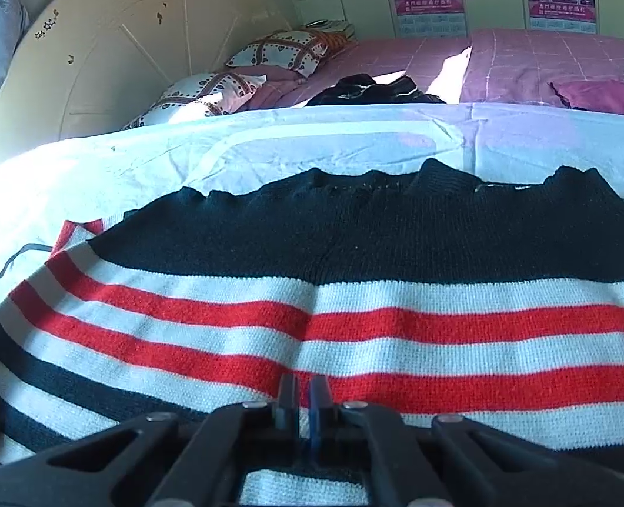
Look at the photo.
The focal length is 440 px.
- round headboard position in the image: [126, 47]
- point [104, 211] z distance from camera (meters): 0.410
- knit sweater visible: Yes.
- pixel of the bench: Bench not found.
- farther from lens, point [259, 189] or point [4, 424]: point [259, 189]
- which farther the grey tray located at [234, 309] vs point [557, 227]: Can't see any grey tray.
